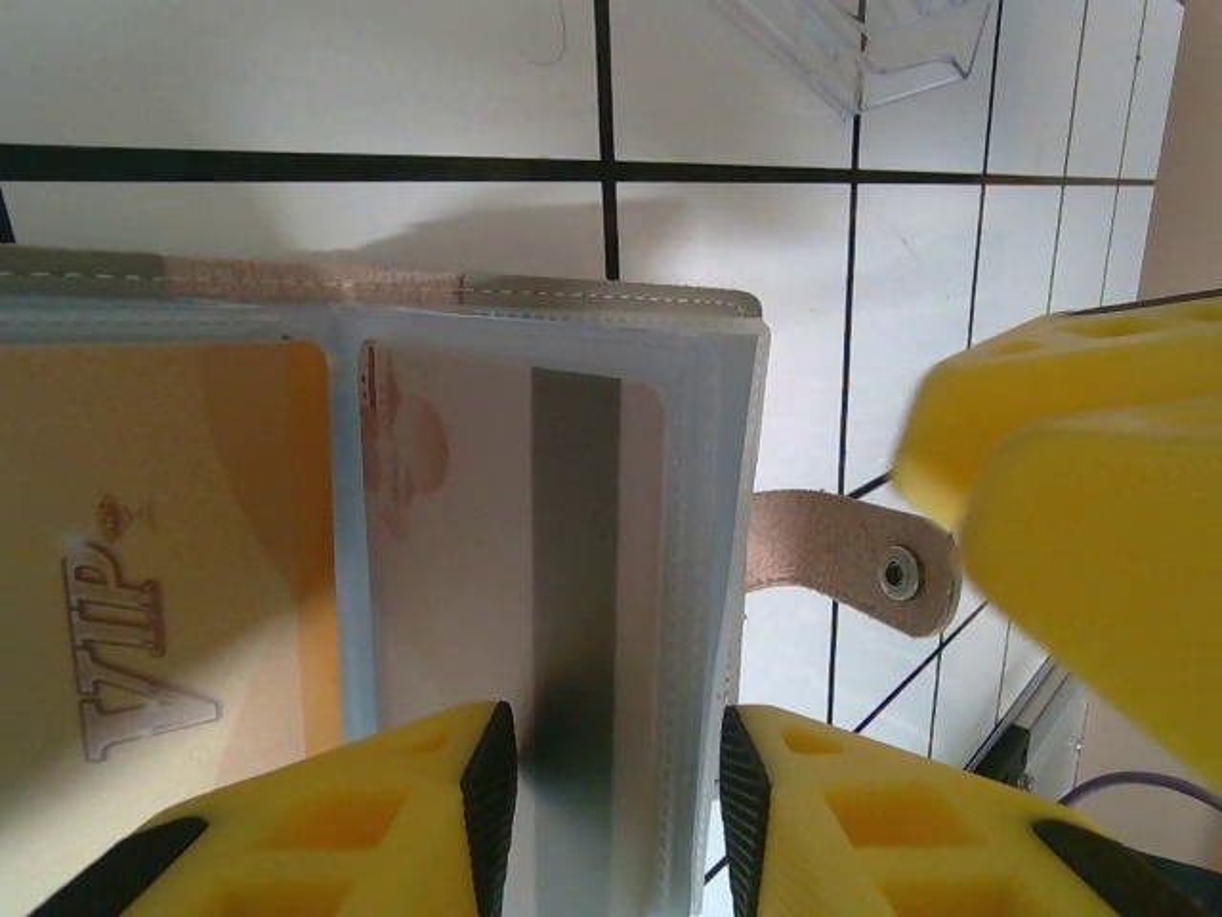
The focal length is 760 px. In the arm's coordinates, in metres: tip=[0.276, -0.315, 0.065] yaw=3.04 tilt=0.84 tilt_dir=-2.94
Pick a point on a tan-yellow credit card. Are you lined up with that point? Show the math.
Tan-yellow credit card: pixel (172, 663)
Going straight down, the gripper lands at: (618, 738)
Offset right in the image ~ -0.036 m
Offset up in the image ~ 0.007 m
Image right, in the arm's axes = (cos(yaw), sin(yaw)) = (cos(3.04), sin(3.04)) = (-0.995, 0.101)
Image up, in the arm's axes = (-sin(yaw), cos(yaw)) = (-0.101, -0.995)
Move = offset right * image right + offset up * image up = -0.036 * (-0.995, 0.101) + 0.007 * (-0.101, -0.995) = (0.035, -0.011) m
Target = tip + move = (0.276, -0.315) + (0.035, -0.011) = (0.311, -0.326) m
Length of the move = sqrt(0.035**2 + (-0.011)**2) = 0.037 m
Lined up (within 0.02 m)? 0.037 >= 0.02, so no
